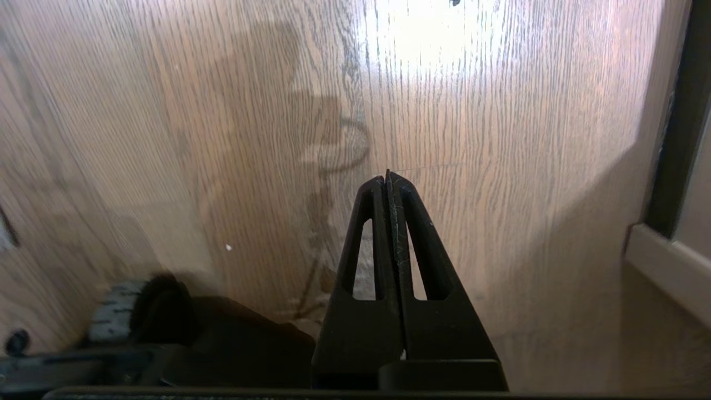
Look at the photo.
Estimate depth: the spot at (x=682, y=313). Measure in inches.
That's 22.9 inches.
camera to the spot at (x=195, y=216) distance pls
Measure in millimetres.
Its depth is about 504 millimetres.
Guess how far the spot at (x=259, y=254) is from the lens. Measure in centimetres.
Depth: 52.7 centimetres.
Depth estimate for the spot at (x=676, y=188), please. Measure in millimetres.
Looks like 437 millimetres.
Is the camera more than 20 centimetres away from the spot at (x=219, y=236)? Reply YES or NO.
YES
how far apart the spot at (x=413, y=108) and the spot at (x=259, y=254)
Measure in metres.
It's about 0.300 metres.
